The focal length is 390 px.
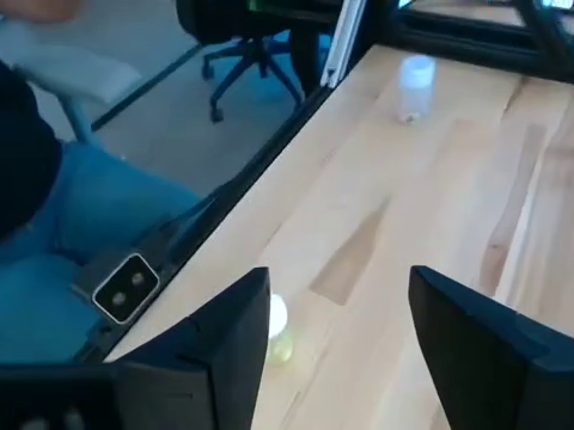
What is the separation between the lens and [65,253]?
59.2cm

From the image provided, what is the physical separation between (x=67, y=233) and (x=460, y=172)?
54.8 centimetres

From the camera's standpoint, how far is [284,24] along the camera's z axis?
1.825 feet

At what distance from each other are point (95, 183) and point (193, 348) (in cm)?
62.8

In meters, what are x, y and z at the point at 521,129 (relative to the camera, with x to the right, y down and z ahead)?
(0.234, -0.085, 0.371)

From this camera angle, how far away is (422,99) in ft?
1.242

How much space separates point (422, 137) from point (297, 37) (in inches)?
10.45

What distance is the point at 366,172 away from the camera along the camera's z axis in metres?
0.363

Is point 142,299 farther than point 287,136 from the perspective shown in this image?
No

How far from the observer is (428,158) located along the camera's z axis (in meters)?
0.363

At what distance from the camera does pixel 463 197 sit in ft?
1.080

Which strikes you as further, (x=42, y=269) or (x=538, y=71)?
(x=42, y=269)

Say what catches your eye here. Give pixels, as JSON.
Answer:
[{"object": "small pale yellow-green white-capped bottle", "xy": [274, 329]}]

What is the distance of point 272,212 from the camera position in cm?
34.9

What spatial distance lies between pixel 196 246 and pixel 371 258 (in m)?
0.147

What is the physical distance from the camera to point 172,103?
5.093 feet

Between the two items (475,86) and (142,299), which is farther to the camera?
(475,86)

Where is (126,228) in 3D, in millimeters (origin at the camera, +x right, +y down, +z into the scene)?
(-236, 20, 585)
